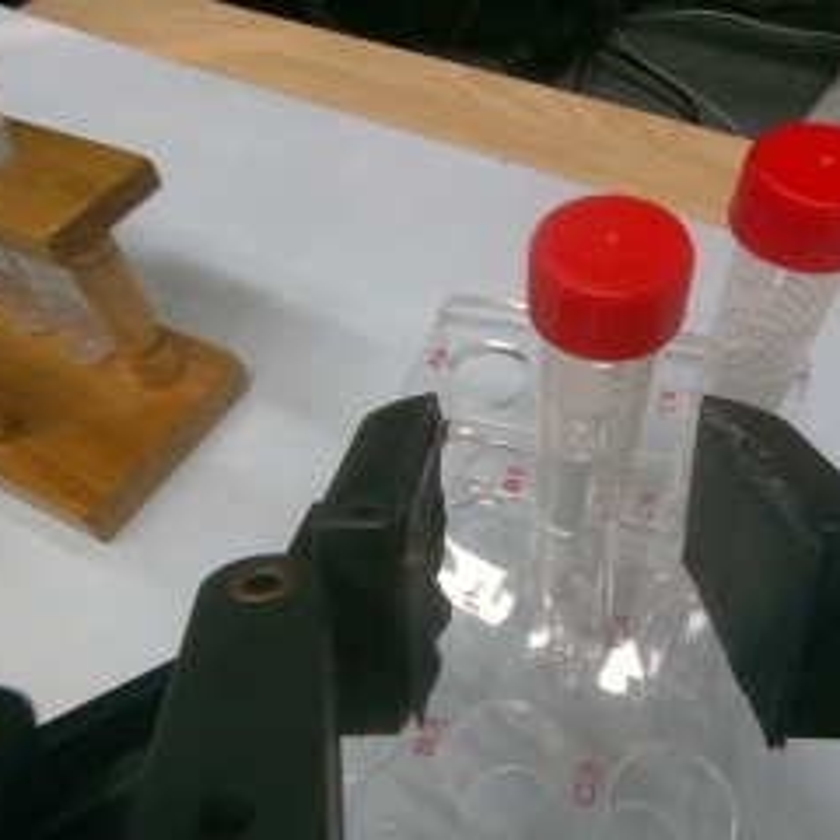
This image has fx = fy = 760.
### Horizontal centring check: should the red cap @ 610,246 move left or right, with the camera held still?
Left

### As the image shows it, is the wooden rack @ 103,425 left or right of the red cap @ 610,246?
Left

### Where is the red cap @ 610,246 vertically in the frame compared to the wooden rack @ 103,425, up or down?
Up

